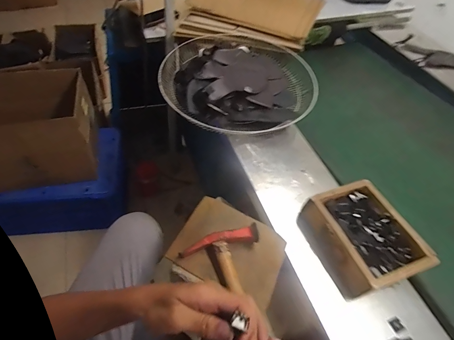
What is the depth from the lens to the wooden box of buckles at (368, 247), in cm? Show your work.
Edges: (331, 189), (394, 284)
Physical span across the view ≈ 22.4 cm
Span in the image = sqrt((394 - 331)^2 + (284 - 189)^2) = 114 px
Focal length ≈ 280 px
Distance = focal length * physical span / span in the image = 280 * 22.4 / 114 = 55.0 cm
